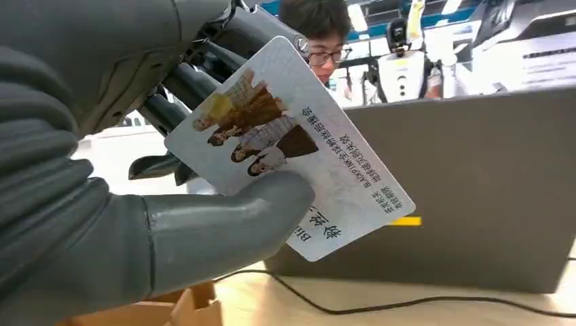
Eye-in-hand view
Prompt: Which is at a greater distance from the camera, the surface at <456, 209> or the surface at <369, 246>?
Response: the surface at <369, 246>

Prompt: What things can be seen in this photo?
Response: robot hand, card, person, white robot, dark panel, cable, cardboard box, table, ceiling lights

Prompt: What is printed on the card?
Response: a picture of four people and some text

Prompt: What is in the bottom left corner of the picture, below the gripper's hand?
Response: an open cardboard box

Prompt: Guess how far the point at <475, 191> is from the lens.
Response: 28.0 centimeters

